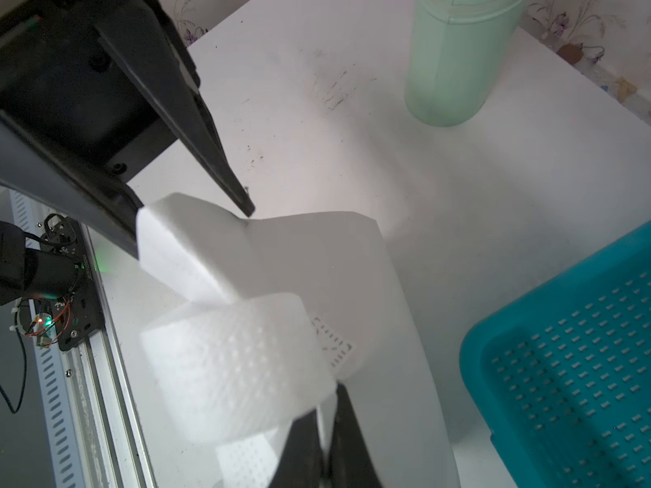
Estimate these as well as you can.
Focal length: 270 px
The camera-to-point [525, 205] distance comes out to 32.4 cm.
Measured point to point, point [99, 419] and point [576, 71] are 75.6 cm apart.
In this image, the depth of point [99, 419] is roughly 36.4 cm.
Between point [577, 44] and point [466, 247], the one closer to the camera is point [466, 247].
